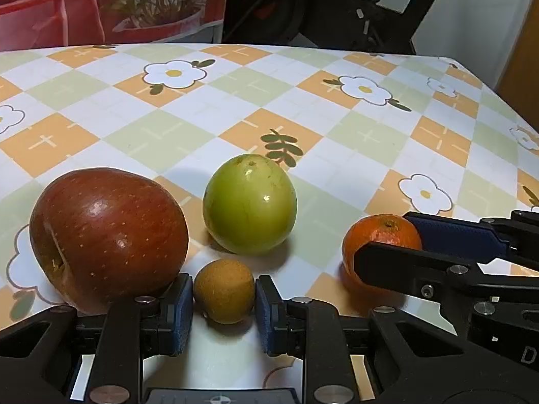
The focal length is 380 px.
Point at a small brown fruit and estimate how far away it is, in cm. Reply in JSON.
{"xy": [224, 284], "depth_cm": 14.5}
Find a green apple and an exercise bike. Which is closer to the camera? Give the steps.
Green apple: at (250, 197), depth ≈ 16.7 cm
Exercise bike: at (273, 2), depth ≈ 114.8 cm
Comparison: 16.7 < 114.8
Answer: green apple
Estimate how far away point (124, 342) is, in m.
0.080
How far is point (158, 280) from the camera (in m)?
0.134
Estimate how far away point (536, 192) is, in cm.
25.2
